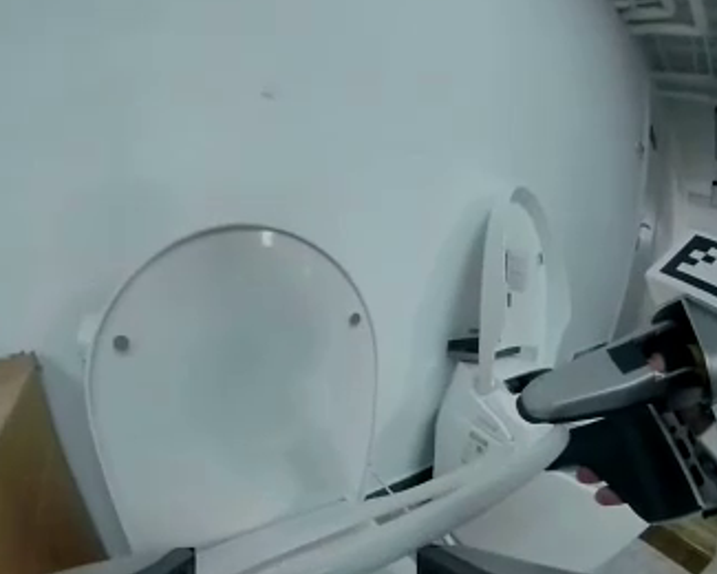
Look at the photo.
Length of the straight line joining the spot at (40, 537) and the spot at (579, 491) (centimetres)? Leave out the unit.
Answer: 94.5
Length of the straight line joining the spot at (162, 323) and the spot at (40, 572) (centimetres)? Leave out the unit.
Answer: 29.6
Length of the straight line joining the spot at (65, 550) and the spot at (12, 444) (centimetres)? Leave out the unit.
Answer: 17.9
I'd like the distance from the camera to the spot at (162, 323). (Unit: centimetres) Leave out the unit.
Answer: 29.0
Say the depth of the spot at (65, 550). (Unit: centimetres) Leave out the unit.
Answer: 23.3
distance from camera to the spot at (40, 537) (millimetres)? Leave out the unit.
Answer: 190
